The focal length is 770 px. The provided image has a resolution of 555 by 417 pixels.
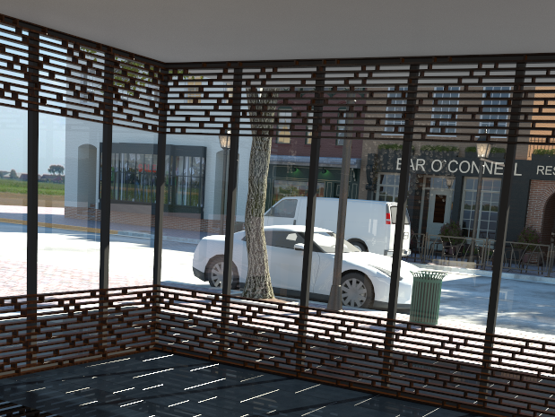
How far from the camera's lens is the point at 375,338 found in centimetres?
660

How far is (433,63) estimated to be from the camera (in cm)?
634

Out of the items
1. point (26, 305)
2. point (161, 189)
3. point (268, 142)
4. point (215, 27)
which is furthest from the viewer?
point (161, 189)

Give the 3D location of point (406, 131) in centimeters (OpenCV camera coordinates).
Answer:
(106, -62, 649)

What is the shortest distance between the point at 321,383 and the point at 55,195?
2.81 m

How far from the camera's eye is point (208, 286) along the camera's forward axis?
7.56 meters

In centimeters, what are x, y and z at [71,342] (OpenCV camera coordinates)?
(-183, 118, 685)

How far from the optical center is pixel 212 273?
7.54m

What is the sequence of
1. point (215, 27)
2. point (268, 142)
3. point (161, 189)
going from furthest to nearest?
point (161, 189) > point (268, 142) > point (215, 27)

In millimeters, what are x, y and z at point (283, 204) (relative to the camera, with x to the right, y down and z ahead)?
(60, -30, 7133)

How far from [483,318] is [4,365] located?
389 cm

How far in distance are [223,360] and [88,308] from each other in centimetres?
136

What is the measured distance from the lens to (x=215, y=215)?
754 centimetres

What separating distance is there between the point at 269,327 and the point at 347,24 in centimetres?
290

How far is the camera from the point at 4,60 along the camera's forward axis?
246 inches

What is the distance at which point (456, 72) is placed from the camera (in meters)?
6.29

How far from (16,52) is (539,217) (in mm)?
4256

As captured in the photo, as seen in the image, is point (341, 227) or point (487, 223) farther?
point (341, 227)

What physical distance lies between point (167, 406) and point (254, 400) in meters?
0.73

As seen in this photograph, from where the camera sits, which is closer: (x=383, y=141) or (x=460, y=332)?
(x=460, y=332)

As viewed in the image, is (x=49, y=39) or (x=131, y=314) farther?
(x=131, y=314)

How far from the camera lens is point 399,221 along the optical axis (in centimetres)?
650

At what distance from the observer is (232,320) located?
7306mm
